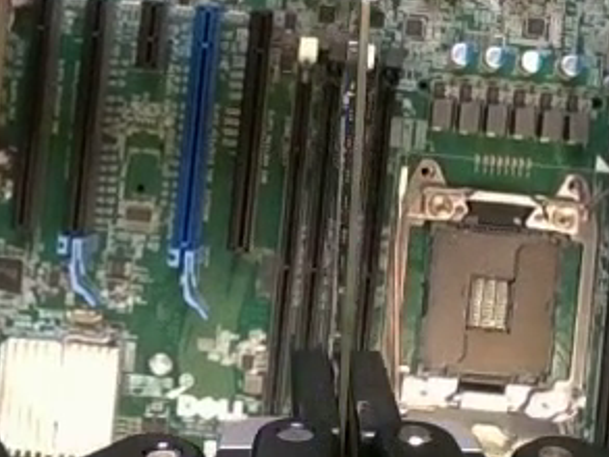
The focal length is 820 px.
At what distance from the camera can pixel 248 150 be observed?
302 mm

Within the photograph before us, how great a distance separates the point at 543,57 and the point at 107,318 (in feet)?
0.64

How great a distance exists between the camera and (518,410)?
31.6cm

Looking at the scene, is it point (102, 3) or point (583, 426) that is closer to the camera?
point (102, 3)

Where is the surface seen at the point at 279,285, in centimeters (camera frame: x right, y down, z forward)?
(-1.0, 2.1, 31.0)

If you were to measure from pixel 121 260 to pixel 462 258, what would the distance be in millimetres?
129

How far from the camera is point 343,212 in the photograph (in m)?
0.31

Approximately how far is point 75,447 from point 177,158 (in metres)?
0.11

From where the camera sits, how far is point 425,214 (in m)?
0.31

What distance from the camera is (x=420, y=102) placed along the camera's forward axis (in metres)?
0.31

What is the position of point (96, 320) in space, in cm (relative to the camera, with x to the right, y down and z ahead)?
(-7.9, 3.5, 31.2)

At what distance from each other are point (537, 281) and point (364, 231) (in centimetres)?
6.8

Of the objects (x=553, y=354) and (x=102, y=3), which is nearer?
(x=102, y=3)

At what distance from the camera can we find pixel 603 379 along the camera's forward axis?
1.038 feet

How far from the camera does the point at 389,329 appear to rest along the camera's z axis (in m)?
0.31

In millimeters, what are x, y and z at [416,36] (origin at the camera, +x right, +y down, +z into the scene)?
(43, -73, 308)

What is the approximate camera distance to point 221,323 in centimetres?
31.4

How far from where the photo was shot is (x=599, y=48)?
1.019ft

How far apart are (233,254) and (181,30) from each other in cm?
8.8

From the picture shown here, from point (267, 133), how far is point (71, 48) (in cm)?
8.2
